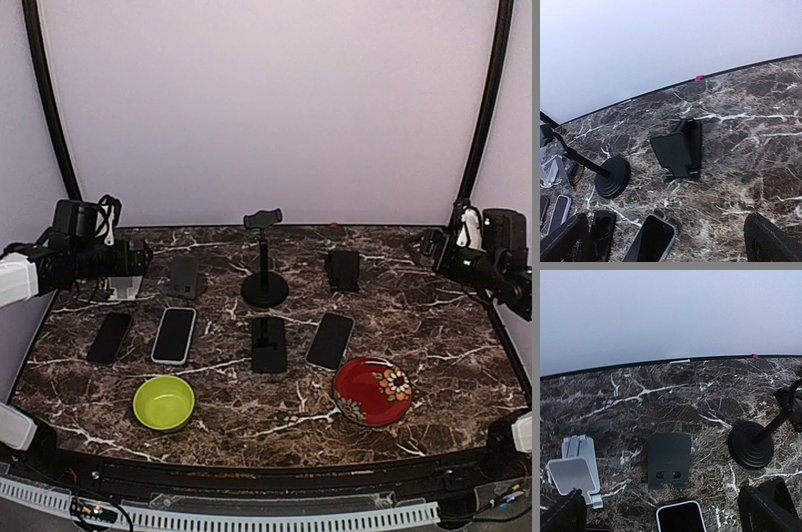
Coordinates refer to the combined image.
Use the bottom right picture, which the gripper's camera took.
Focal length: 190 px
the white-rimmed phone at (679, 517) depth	266 millimeters
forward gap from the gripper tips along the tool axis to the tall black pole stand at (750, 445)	219 millimeters
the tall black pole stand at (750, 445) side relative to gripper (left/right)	Right
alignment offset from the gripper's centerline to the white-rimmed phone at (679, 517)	Right 31 millimeters, then down 194 millimeters
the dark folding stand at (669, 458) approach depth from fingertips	165 millimeters
